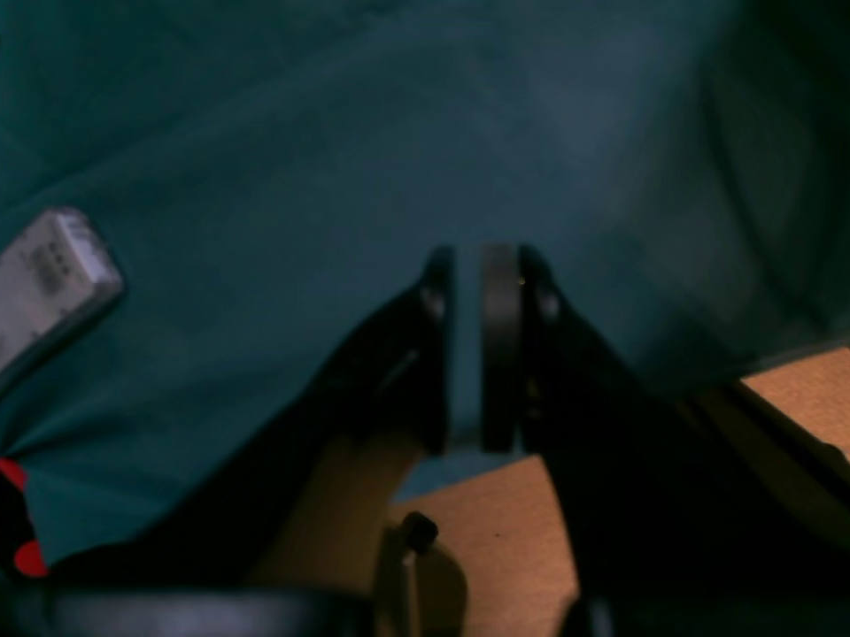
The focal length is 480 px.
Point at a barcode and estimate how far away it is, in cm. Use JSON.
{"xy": [49, 280], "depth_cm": 22.3}
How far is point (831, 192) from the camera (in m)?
0.157
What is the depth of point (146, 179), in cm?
22.5
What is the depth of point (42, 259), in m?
0.223
